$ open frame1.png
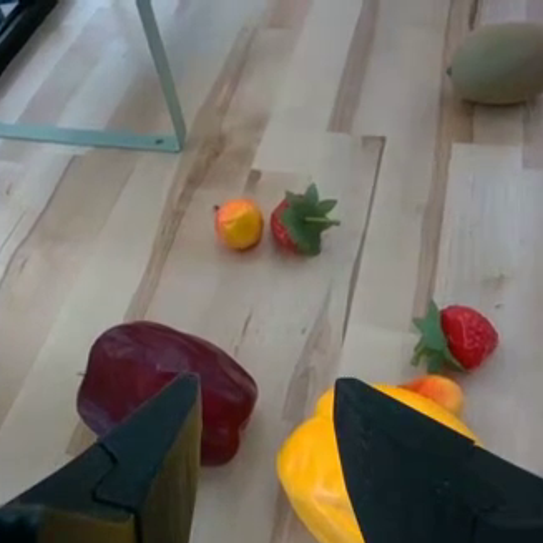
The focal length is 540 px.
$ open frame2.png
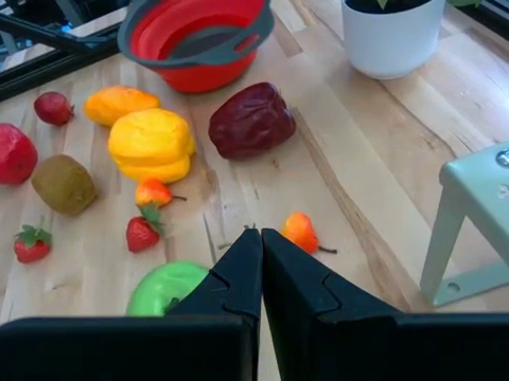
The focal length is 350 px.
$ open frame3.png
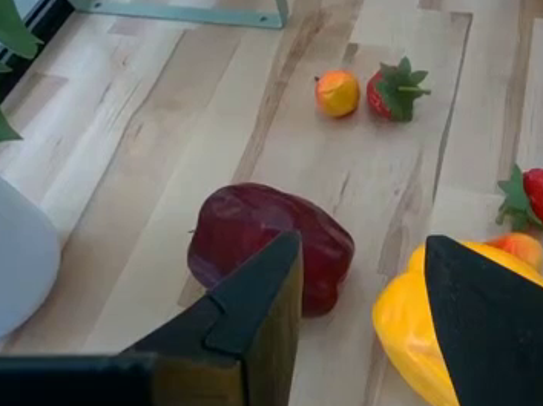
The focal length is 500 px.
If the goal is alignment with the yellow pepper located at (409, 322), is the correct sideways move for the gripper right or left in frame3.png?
Right
